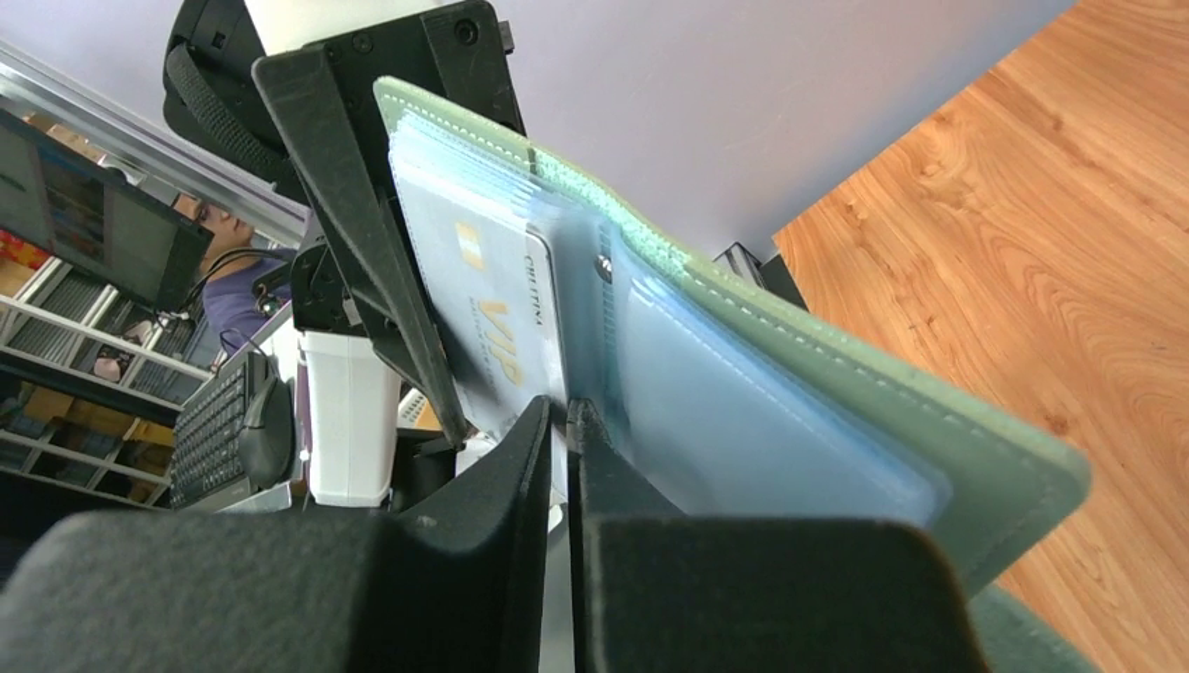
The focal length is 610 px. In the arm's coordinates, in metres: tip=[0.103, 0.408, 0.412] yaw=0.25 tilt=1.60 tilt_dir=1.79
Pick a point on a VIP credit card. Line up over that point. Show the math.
VIP credit card: at (484, 324)
Where the gripper would land: (564, 411)
Gap right in the picture ≈ -0.006 m
Gap up in the picture ≈ 0.017 m
Picture right, in the arm's axes = (cos(yaw), sin(yaw)) = (cos(0.25), sin(0.25)) = (0.969, 0.247)
Picture up, in the arm's axes = (-sin(yaw), cos(yaw)) = (-0.247, 0.969)
Move = gap right × picture right + gap up × picture up = -0.006 × (0.969, 0.247) + 0.017 × (-0.247, 0.969) = (-0.010, 0.015) m
New position = tip + move = (0.103, 0.408) + (-0.010, 0.015) = (0.093, 0.423) m
Distance to move = √((-0.010)² + 0.015²) = 0.018 m
Lined up already (within 0.02 m)? 0.018 < 0.02, so yes
